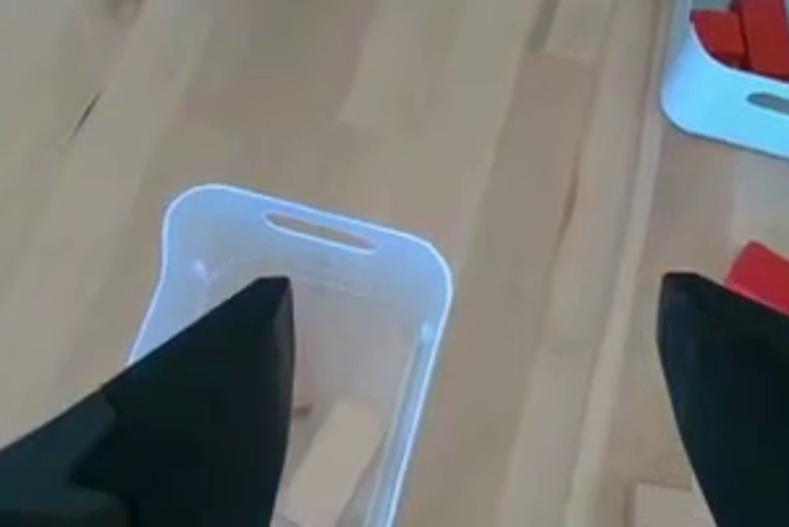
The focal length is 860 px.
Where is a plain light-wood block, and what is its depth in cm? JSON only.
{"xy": [321, 488], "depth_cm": 41.2}
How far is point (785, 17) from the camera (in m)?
0.532
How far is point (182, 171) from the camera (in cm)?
49.5
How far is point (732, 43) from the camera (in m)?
0.516
